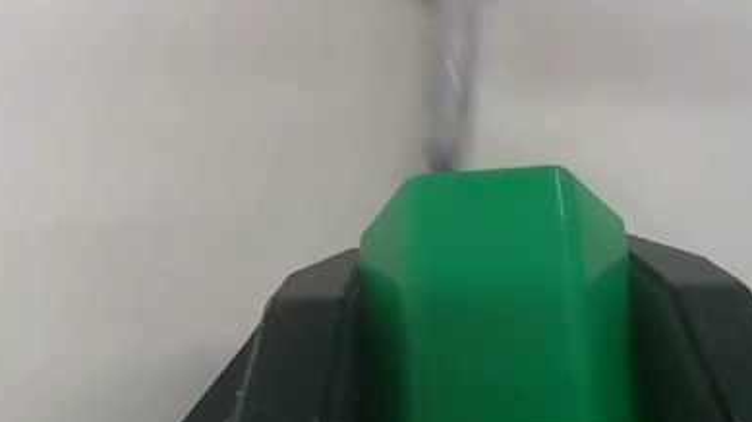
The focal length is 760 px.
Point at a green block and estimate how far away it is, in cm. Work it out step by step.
Pixel: (491, 268)
Opposite edges: (365, 339), (626, 326)
Size in the image = √((626 - 365)² + (339 - 326)²) = 261 px
Real size ≈ 2.7 cm
Distance = focal length × real size / size in the image = 760 × 2.7 / 261 = 7.9 cm
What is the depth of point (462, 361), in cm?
7.2
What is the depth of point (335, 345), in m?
0.070
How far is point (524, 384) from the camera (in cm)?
6.9
